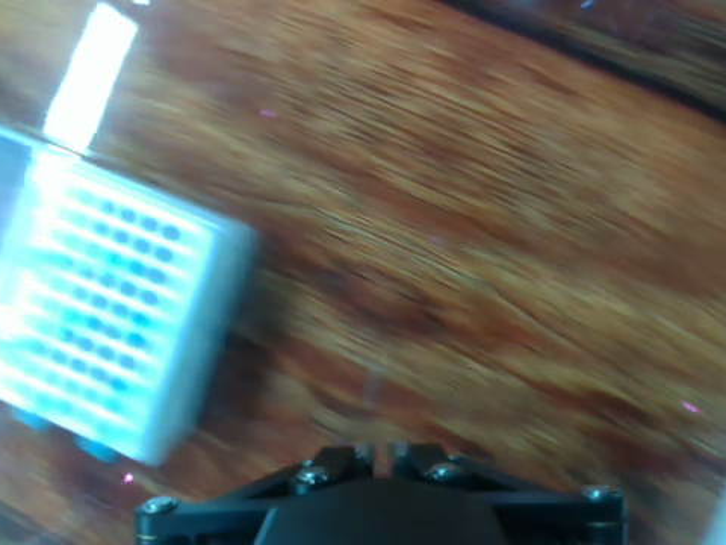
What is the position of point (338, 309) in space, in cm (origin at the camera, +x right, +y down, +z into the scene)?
(-1.3, 2.0, 36.9)

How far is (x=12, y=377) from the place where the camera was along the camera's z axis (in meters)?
0.329

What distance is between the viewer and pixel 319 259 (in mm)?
369

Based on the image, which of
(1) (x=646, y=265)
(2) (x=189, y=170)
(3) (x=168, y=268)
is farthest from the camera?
(2) (x=189, y=170)

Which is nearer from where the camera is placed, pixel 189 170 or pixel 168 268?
pixel 168 268

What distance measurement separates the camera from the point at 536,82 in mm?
351

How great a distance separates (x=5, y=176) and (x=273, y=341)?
17.3 centimetres

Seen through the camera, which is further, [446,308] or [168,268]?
[446,308]

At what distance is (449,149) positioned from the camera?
0.358 meters

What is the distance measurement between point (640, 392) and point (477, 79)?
184 mm

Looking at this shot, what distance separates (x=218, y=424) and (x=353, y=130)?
176mm

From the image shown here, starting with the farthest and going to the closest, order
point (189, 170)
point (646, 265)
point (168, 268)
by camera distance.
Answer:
point (189, 170) > point (646, 265) > point (168, 268)

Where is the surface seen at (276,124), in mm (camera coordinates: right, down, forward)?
(-46, -79, 368)

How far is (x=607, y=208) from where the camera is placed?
35.0cm

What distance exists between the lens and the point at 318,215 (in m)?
0.367

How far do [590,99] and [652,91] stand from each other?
0.031 meters

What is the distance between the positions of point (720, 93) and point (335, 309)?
0.228 m

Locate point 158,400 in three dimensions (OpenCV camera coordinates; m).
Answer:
(-0.096, 0.060, 0.326)

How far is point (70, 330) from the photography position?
0.326 meters

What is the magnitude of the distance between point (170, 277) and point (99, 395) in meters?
0.065

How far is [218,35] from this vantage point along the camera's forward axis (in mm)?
369

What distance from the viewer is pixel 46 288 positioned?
32.6 centimetres

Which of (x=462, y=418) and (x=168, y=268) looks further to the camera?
(x=462, y=418)
